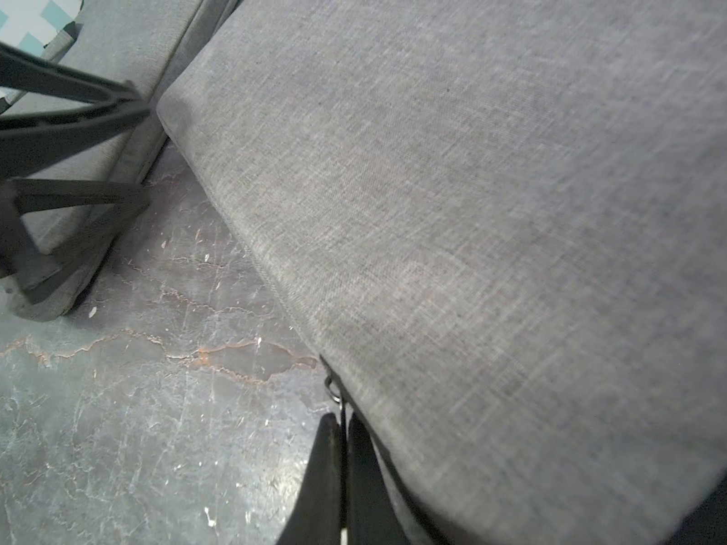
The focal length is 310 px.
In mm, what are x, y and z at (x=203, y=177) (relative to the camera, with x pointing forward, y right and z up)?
(149, -81, 45)

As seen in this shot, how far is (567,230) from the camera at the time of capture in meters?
0.08

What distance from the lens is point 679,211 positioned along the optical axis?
0.07 meters

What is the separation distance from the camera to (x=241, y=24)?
0.18 m

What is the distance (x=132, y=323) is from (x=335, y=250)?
0.17m

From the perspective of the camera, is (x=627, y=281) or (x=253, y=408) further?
(x=253, y=408)

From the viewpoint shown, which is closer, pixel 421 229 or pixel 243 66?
pixel 421 229

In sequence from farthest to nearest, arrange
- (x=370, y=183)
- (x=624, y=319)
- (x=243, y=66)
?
(x=243, y=66), (x=370, y=183), (x=624, y=319)

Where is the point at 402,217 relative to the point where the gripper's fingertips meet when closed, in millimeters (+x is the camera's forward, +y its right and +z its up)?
(-3, 16, 65)

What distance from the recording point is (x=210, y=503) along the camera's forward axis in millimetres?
133

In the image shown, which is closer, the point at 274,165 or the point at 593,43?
the point at 593,43

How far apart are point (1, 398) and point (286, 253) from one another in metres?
0.29

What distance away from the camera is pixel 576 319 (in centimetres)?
7.3

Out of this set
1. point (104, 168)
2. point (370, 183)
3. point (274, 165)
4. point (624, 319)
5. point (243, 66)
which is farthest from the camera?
point (104, 168)

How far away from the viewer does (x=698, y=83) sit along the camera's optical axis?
3.10 inches

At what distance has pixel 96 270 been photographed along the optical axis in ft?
0.75

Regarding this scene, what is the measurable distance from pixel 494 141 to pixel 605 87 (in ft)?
0.10

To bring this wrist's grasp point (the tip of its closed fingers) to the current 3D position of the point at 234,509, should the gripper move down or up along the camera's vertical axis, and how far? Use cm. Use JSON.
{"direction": "down", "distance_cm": 4.5}

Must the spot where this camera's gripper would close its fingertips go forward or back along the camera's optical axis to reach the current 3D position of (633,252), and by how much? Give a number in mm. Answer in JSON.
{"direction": "back", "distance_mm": 23}

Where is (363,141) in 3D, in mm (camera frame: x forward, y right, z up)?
(108, 0, 43)

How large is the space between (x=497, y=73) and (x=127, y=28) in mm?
378

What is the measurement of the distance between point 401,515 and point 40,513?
21.9 centimetres

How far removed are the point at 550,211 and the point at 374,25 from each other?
0.335 ft

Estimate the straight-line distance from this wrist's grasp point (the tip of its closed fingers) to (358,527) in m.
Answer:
0.04

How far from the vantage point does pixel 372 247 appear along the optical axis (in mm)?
94

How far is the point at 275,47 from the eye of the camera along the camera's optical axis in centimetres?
15.2

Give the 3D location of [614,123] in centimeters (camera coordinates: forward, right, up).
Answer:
(8.2, 6.5, 3.6)
